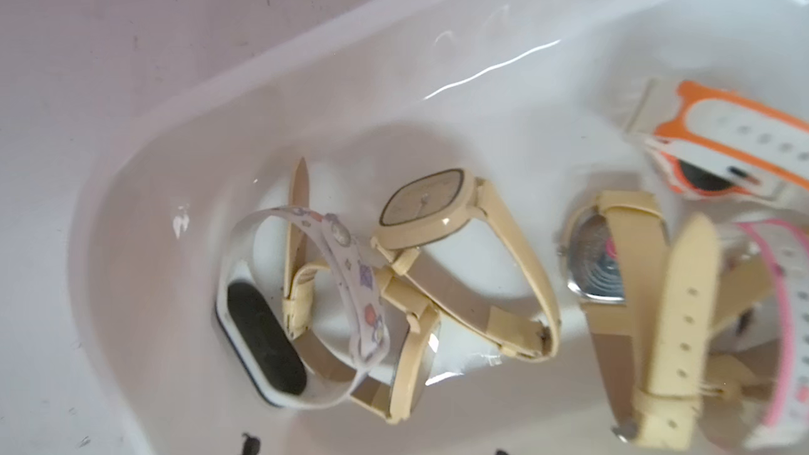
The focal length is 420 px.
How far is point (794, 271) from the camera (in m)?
0.116
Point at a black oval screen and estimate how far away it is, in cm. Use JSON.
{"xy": [263, 344], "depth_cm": 15.5}
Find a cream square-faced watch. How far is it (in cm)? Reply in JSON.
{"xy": [424, 207], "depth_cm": 13.3}
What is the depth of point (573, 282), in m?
0.157
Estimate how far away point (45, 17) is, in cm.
15.5
